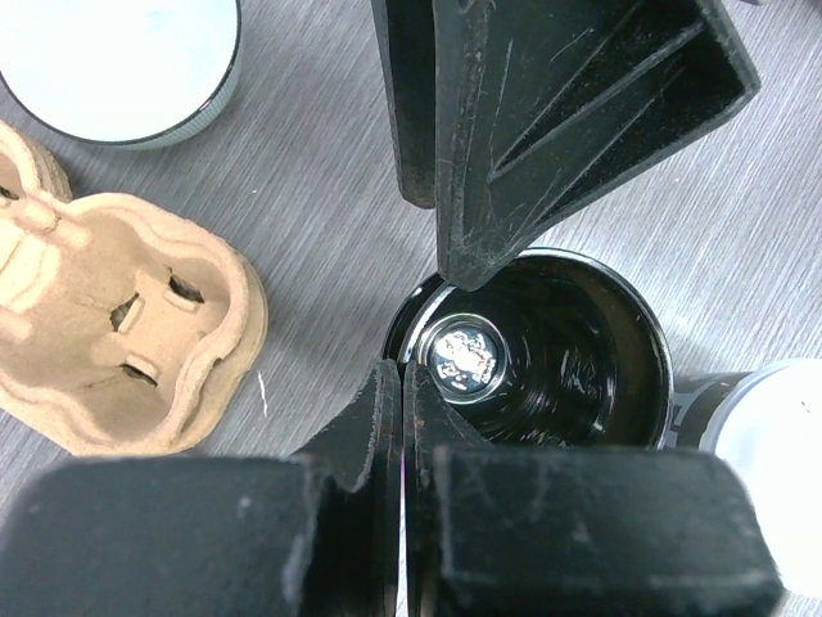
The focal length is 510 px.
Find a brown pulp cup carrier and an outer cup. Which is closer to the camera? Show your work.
Brown pulp cup carrier: at (135, 315), depth ≈ 24.8 cm
Outer cup: at (758, 418), depth ≈ 18.8 cm
Compare the depths: 18.8 < 24.8
Closer to the camera: outer cup
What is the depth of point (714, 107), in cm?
10.3
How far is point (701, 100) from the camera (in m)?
0.104
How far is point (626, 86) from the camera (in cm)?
10.0
